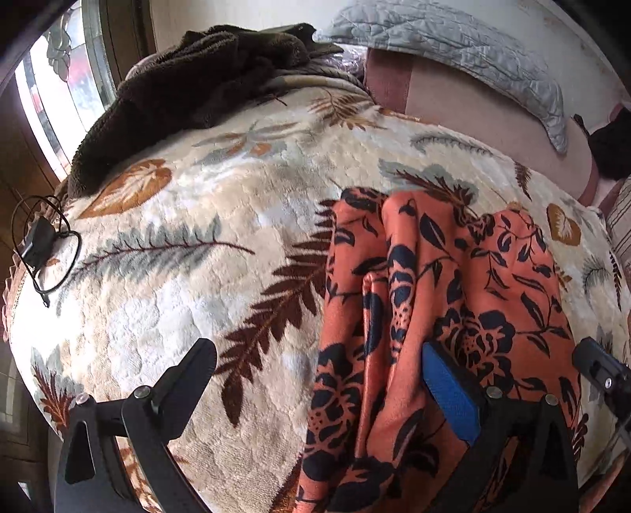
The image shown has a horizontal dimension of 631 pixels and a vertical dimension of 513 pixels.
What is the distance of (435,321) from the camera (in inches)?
4.35

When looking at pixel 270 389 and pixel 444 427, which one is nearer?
pixel 444 427

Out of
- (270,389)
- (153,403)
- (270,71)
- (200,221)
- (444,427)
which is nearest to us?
(153,403)

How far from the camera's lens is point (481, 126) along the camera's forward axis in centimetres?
38.7

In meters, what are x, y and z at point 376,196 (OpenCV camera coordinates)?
(0.048, -0.059, 0.178)

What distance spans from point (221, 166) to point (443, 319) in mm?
275

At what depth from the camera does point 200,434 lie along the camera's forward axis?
120mm

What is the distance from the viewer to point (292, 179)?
9.05 inches

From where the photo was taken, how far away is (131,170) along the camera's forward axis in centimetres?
26.3

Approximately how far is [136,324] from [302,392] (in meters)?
0.141

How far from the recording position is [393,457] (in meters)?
0.076

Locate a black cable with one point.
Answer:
(43, 249)

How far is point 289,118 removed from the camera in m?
0.326

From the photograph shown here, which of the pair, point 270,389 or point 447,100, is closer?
point 270,389

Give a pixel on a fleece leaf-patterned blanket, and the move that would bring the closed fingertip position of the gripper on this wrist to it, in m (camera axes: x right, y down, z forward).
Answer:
[237,221], offset (-0.067, -0.079, 0.071)

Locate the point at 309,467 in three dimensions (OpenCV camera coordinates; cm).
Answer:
(-0.2, 9.2, 8.7)

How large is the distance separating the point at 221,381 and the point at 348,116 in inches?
16.49

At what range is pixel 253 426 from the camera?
0.128m

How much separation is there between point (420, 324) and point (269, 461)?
0.405 ft
